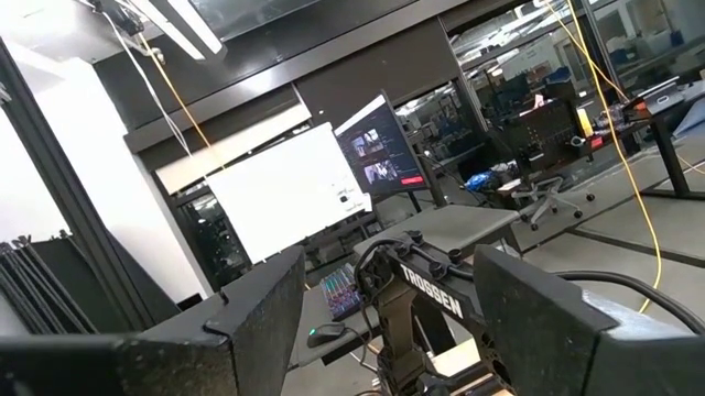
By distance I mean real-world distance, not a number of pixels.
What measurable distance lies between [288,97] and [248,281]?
3714 millimetres

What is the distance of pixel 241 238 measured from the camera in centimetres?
331.2

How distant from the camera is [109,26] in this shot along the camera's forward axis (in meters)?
3.085

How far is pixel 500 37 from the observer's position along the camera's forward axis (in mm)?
3769

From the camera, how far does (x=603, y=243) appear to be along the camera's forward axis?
106.68 inches

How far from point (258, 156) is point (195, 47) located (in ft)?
3.980

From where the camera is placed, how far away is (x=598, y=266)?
8.037 ft

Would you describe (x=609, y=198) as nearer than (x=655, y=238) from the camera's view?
No

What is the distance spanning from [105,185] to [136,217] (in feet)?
1.300

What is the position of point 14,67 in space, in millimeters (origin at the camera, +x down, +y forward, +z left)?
(-211, 571, 557)

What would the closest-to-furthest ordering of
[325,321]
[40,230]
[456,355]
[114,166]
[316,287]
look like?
[456,355] < [325,321] < [316,287] < [40,230] < [114,166]

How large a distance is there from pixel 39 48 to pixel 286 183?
92.01 inches

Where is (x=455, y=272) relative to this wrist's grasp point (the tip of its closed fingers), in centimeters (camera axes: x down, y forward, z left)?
(5.5, 24.6, -8.4)

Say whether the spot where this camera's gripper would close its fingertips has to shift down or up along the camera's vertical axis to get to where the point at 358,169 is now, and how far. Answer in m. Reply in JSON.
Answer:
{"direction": "up", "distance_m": 0.141}

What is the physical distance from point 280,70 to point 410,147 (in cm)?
287.5

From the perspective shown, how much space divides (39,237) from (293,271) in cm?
363.8

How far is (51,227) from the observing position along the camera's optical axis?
112.17 inches

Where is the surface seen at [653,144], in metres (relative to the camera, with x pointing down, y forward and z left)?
(-0.600, 3.940, -3.265)

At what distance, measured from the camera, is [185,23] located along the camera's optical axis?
6.440ft

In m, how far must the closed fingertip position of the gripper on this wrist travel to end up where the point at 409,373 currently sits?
0.582

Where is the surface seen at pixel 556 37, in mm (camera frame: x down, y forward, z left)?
(-1729, 3810, -2110)

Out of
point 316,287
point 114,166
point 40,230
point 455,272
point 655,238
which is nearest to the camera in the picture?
point 455,272

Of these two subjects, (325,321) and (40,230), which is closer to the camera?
(325,321)

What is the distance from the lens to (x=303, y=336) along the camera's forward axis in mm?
1153

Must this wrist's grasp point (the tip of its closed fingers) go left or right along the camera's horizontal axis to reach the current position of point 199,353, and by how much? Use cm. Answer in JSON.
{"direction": "left", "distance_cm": 3.2}

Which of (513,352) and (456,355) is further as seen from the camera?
(456,355)

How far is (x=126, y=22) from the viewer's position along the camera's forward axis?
2.952 m
